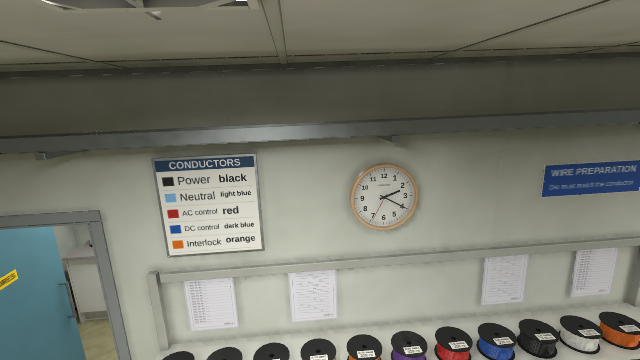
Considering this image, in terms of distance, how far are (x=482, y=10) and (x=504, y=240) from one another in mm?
1253

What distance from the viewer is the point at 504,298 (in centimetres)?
158.8

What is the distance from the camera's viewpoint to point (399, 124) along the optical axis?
1.133m

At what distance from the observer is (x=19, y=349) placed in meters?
2.139

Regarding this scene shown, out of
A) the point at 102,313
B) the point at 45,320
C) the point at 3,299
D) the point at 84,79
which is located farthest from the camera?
the point at 102,313

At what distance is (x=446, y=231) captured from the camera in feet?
4.893

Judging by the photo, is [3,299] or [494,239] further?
[3,299]

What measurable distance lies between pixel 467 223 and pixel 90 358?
403.1cm

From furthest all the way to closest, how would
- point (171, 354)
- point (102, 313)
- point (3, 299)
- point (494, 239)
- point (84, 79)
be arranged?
point (102, 313) → point (3, 299) → point (494, 239) → point (171, 354) → point (84, 79)

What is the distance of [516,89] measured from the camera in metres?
1.362

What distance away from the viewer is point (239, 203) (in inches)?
53.76

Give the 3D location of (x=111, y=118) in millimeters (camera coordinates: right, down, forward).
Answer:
(-822, -242, 1256)

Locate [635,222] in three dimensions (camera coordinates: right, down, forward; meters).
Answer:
(1.550, 0.209, 1.565)

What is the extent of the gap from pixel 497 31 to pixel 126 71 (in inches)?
48.98

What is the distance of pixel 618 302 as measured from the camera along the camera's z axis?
5.479 ft

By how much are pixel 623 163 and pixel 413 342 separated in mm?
1277

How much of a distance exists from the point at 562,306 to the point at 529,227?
511mm

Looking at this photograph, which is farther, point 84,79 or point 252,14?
point 84,79

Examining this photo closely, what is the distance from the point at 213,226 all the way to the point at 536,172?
4.836 ft

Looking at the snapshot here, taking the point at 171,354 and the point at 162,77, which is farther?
the point at 171,354

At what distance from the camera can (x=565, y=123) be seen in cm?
118.3

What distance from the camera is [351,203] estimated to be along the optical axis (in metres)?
1.373

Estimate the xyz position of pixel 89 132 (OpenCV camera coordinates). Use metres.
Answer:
(-0.870, -0.179, 1.202)
